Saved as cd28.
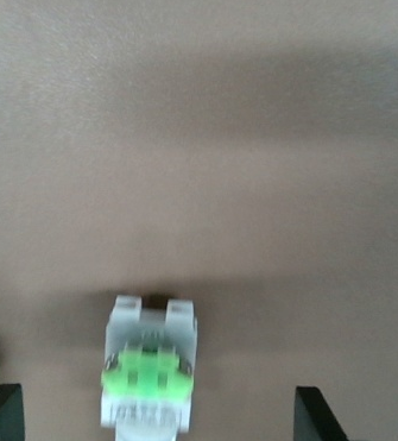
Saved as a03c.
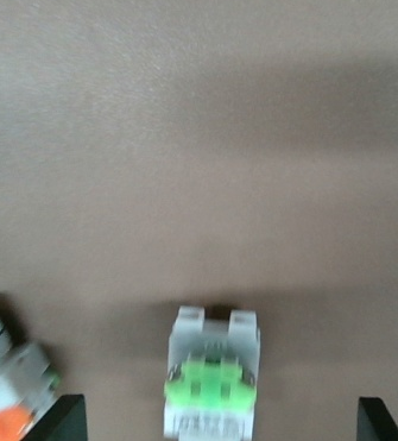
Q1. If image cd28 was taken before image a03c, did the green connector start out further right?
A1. no

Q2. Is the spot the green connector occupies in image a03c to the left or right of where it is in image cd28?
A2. right

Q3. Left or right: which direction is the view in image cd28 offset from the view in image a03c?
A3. right

